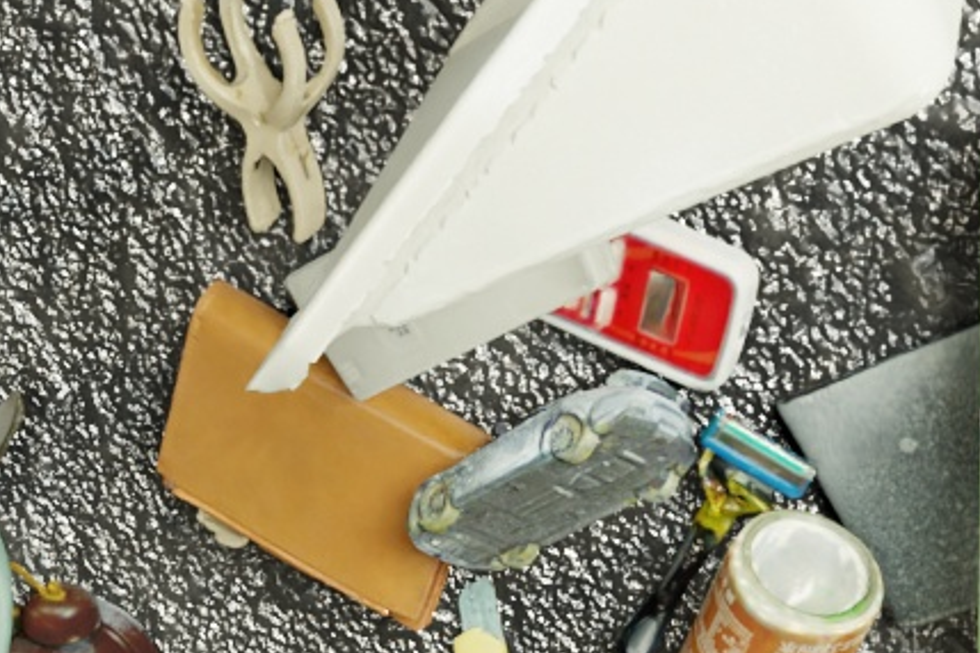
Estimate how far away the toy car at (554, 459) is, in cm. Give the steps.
Edge pixels: (413, 545), (687, 411)
Physical span ≈ 11.4 cm
Apparent span = √((687 − 413)² + (545 − 411)²) = 305 px
Focal length ≈ 2100 px
Distance = focal length × physical span ÷ apparent span = 2100 × 11.4 ÷ 305 = 78.5 cm
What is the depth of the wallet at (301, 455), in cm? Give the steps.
Edge pixels: (168, 414), (449, 569)
Physical span ≈ 13.0 cm
Apparent span = √((449 − 168)² + (569 − 414)²) = 321 px
Distance = focal length × physical span ÷ apparent span = 2100 × 13.0 ÷ 321 = 85.0 cm
